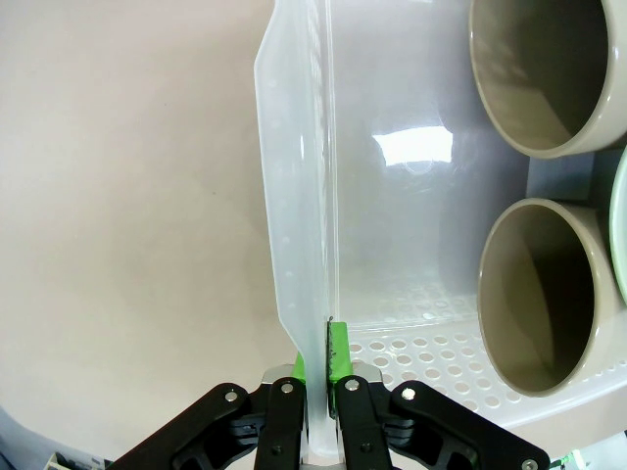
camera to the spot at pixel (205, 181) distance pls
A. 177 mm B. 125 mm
A
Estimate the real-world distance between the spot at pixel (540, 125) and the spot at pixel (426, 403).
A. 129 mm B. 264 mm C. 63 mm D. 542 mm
A
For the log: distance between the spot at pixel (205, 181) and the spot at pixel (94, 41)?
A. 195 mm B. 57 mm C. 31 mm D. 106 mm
D
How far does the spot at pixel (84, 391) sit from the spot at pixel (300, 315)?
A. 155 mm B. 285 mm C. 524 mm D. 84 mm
B
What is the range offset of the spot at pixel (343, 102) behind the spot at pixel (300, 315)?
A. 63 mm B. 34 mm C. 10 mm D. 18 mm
A
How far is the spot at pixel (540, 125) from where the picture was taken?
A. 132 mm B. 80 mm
A
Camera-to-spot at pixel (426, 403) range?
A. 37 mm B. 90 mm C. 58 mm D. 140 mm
B
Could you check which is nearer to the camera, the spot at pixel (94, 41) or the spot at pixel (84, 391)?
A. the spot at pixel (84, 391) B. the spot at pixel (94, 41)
B
